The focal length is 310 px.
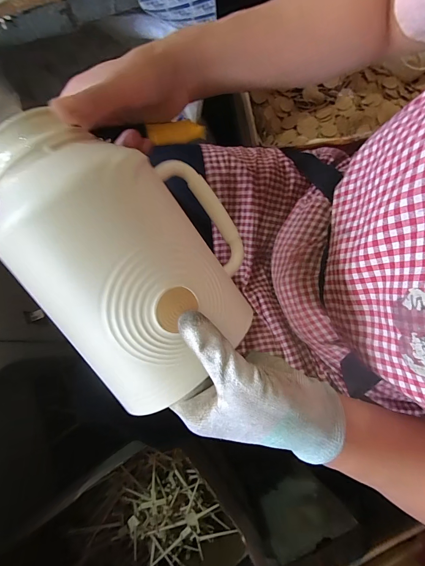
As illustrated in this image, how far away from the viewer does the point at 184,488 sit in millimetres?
608

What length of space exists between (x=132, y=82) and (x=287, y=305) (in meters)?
0.28

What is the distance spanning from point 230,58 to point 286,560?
2.562ft

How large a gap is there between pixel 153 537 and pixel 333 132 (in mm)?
845

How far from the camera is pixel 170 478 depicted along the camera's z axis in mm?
625

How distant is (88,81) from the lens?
249mm

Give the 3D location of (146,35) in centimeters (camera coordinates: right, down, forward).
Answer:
(-12.3, -45.9, 56.7)

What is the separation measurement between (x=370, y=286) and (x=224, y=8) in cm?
49.1

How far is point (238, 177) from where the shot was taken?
0.41 meters

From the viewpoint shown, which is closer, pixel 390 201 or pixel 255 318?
pixel 390 201

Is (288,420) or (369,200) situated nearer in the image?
(288,420)

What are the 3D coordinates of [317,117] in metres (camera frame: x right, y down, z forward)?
(0.213, -0.337, 0.634)

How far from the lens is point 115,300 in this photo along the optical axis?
0.644 feet

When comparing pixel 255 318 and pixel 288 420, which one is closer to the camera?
pixel 288 420

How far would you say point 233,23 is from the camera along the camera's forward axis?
271 mm

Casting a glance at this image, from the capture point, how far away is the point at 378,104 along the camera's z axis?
64.1 cm

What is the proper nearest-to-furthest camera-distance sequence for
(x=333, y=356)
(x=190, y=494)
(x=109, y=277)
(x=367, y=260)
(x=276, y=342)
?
(x=109, y=277)
(x=367, y=260)
(x=333, y=356)
(x=276, y=342)
(x=190, y=494)

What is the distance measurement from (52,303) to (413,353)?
0.825ft

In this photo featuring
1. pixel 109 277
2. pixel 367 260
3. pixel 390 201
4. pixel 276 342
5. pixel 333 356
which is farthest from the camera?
pixel 276 342

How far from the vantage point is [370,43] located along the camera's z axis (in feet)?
0.99

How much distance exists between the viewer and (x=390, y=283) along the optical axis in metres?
0.23

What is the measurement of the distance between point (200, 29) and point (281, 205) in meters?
0.23

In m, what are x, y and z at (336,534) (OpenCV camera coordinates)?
(0.237, 0.484, 0.593)
